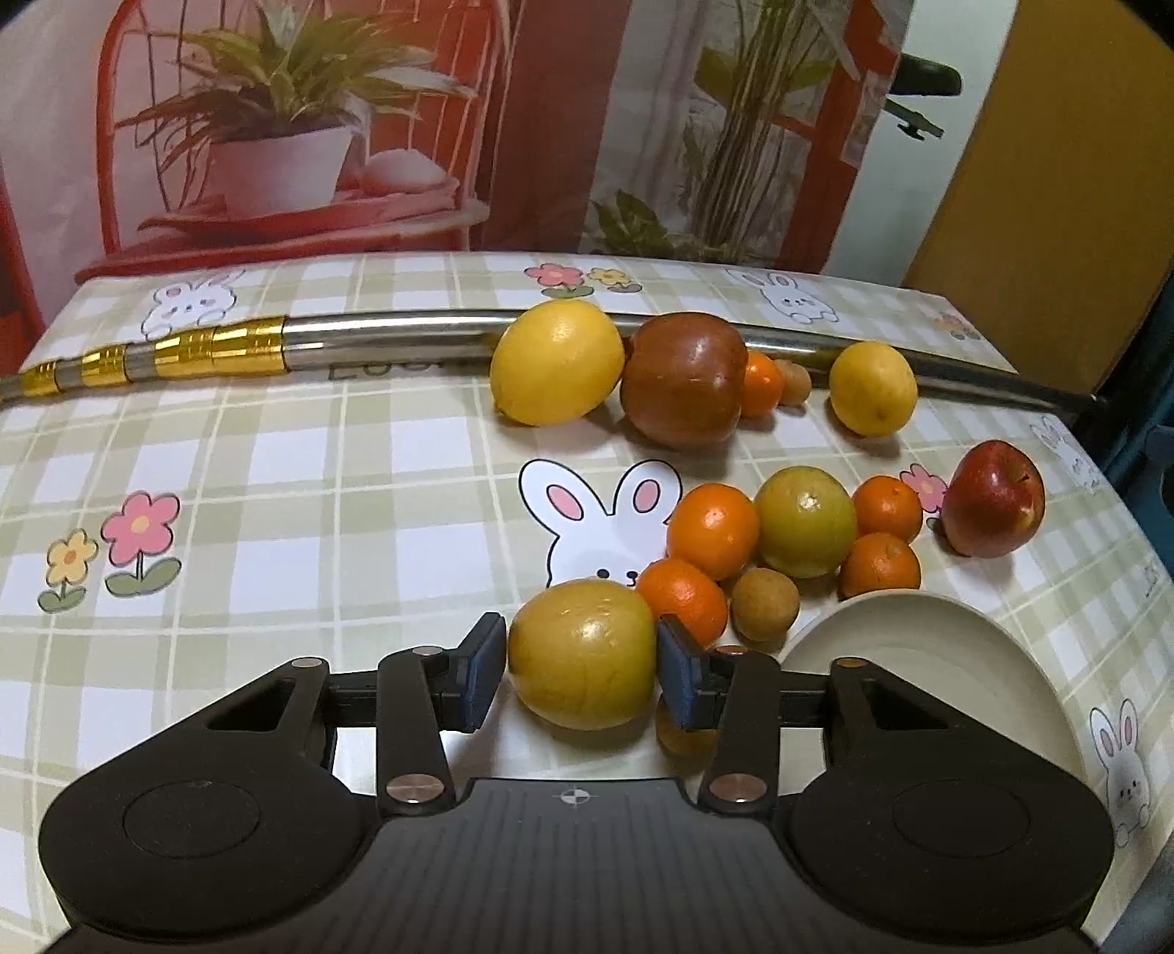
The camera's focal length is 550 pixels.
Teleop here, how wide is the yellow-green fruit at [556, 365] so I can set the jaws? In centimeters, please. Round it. Around 6 centimeters.
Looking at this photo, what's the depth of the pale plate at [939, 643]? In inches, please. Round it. Around 7 inches.
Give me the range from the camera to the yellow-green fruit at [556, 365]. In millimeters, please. Around 219 millimeters.
